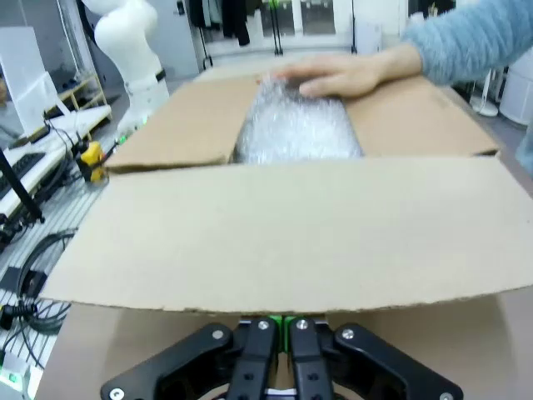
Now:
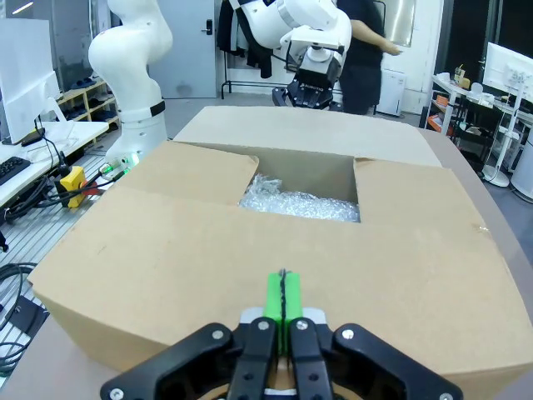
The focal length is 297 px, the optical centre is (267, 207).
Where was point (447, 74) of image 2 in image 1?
[421, 14]
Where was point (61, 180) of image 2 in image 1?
[81, 156]
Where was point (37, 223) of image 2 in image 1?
[63, 201]
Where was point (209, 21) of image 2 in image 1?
[179, 2]
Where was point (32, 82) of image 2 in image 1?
[34, 81]
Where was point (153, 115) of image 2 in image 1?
[158, 81]
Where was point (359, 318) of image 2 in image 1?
[358, 137]
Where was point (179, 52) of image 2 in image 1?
[155, 37]
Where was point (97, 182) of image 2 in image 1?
[114, 151]
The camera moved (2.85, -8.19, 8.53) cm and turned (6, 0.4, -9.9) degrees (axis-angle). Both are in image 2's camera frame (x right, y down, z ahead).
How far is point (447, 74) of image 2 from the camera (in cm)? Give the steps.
Match in image 1: (421, 14)
Lens distortion: too large to triangulate
Estimated depth ≈ 263.3 cm
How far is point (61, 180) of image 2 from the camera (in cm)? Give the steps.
Match in image 1: (81, 156)
Lens distortion: too large to triangulate
Estimated depth ≈ 59.3 cm
